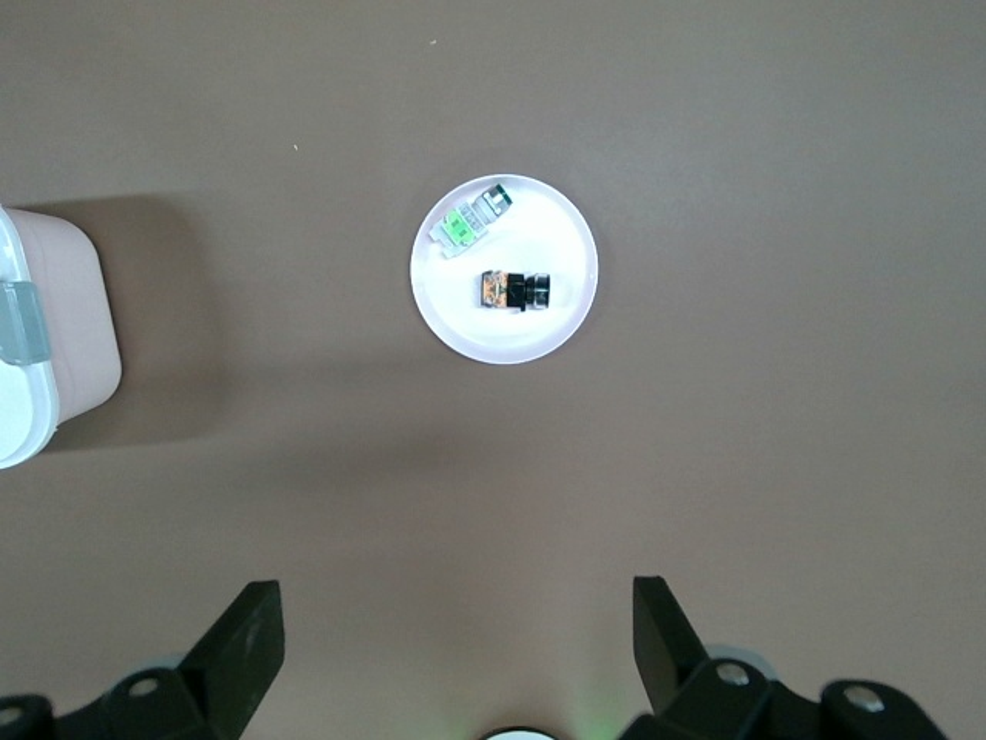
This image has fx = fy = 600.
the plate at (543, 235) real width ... 185 mm
